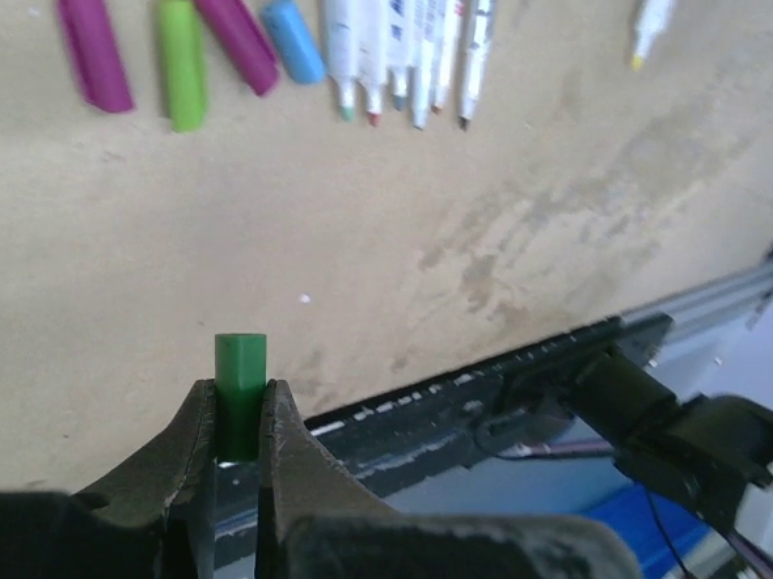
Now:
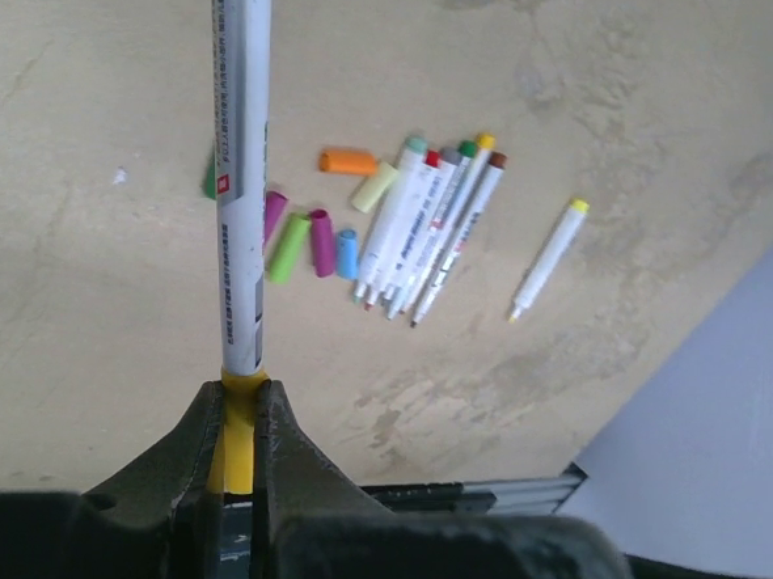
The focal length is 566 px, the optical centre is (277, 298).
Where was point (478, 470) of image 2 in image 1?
[639, 292]
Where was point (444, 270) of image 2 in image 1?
[484, 12]
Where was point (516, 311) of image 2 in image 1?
[642, 44]
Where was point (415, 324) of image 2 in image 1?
[468, 121]
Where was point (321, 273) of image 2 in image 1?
[260, 87]
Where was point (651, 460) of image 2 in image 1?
out of view
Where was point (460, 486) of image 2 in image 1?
[617, 320]
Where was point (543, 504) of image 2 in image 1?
[740, 307]
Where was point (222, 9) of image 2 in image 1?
out of view
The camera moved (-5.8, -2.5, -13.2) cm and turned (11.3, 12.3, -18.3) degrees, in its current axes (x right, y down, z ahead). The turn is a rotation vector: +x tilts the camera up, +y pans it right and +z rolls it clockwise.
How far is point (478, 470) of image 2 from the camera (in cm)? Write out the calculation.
Match in image 1: (639, 292)
Lens distortion: small
Without the rotation = (639, 292) rotated by (-11.3, -12.3, 18.3) degrees = (465, 487)
Disparity in y = 487 - 470 = 17 px
Pixels from centre = 487 - 298 = 189 px
Depth = (focal length * move down - pixels from centre * move ahead) / disparity = (566 * (-2.5) - 189 * (-13.2)) / 17 = (-1415 - (-2494.8)) / 17 = 1079.8 / 17 = 63.5 cm
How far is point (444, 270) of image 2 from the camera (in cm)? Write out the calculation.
Match in image 1: (484, 12)
Lens distortion: small
Without the rotation = (484, 12) rotated by (-11.3, -12.3, 18.3) degrees = (399, 202)
Disparity in y = 202 - 270 = -68 px
Pixels from centre = 202 - 298 = -96 px
Depth = (focal length * move down - pixels from centre * move ahead) / disparity = (566 * (-2.5) - (-96) * (-13.2)) / (-68) = (-1415 - 1267.2) / (-68) = -2682.2 / (-68) = 39.4 cm
